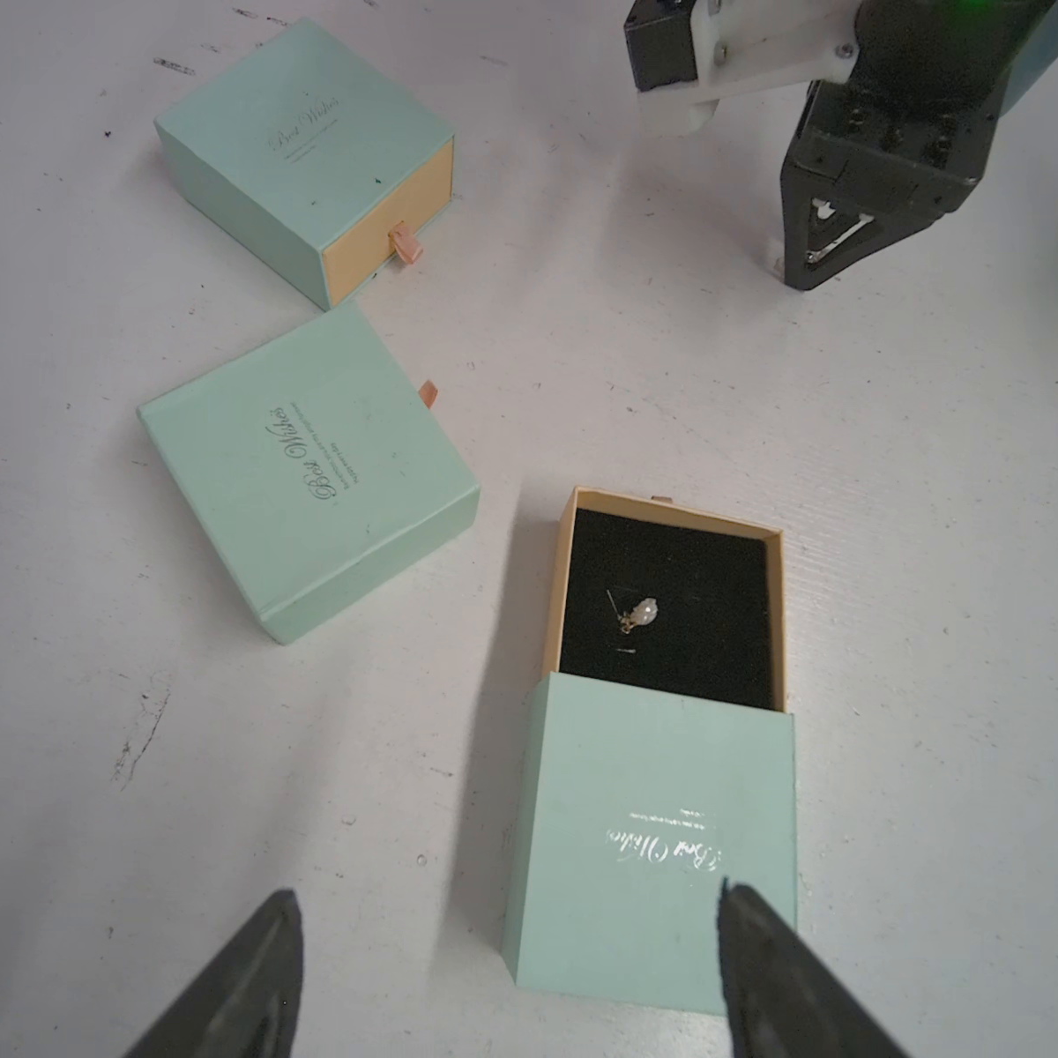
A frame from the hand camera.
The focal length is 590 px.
Query: Set the gripper width for the mint box at (307, 152): how wide is it in cm? A rough figure will do.
Result: 10
Query: How far does the mint box at (307, 152) lie from the point of view of this shot in cm? A rough figure will do.
Result: 25
